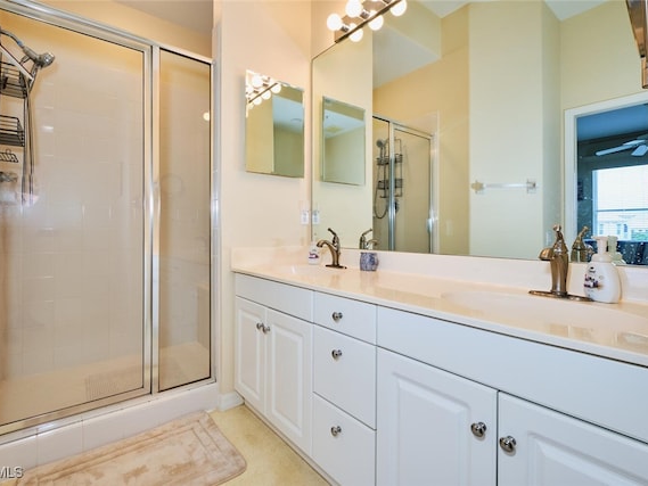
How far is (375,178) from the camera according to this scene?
1.88 m

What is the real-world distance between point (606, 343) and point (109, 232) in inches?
103

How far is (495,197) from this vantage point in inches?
54.8

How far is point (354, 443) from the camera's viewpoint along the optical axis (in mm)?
1066

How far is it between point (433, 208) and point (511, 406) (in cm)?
104

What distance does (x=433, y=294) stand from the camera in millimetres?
1228

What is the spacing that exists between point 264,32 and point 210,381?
2174 mm

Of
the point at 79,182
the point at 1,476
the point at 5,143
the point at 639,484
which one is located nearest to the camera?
the point at 639,484

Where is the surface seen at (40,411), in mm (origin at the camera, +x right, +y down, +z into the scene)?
(-1364, 809, 1421)

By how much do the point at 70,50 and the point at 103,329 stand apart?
6.27 ft

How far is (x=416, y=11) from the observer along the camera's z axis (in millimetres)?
1689

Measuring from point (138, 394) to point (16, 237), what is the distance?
50.0 inches

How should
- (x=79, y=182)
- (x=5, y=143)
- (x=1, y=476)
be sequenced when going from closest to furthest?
(x=1, y=476) → (x=5, y=143) → (x=79, y=182)

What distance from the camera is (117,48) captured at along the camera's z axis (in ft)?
6.76

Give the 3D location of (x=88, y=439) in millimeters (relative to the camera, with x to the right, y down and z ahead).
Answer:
(-1117, 931, 1411)

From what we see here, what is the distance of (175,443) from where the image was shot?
147 centimetres

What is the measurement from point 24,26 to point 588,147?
286cm

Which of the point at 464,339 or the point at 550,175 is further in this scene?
the point at 550,175

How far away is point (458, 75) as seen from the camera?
4.96 ft

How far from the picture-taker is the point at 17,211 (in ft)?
5.98

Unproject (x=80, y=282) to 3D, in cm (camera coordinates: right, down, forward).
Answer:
(-172, 28, 210)

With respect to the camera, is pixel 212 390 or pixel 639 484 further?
pixel 212 390

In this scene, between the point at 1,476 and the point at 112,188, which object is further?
the point at 112,188
